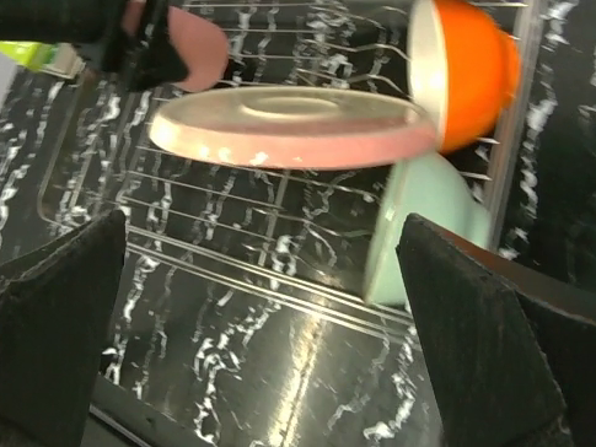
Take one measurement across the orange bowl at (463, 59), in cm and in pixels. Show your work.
Real size ≈ 9.5 cm
Edge pixels: (463, 1), (463, 145)
Apparent size = 145 - 1 = 144 px
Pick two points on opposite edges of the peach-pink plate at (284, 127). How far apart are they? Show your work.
Real size ≈ 18.5 cm
Edge pixels: (150, 127), (434, 127)
Apparent size = 434 - 150 = 284 px
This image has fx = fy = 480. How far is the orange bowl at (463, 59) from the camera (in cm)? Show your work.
Depth = focal length × real size / apparent size = 480 × 9.5 / 144 = 31.7 cm
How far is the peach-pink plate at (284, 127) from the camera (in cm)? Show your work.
Depth = focal length × real size / apparent size = 480 × 18.5 / 284 = 31.3 cm
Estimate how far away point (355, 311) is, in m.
0.41
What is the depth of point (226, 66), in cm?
55.3
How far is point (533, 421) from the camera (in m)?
0.07
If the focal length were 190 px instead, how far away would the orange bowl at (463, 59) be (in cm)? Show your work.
Depth = focal length × real size / apparent size = 190 × 9.5 / 144 = 12.5 cm
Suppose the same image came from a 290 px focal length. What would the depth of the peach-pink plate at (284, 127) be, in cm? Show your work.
Depth = focal length × real size / apparent size = 290 × 18.5 / 284 = 18.9 cm
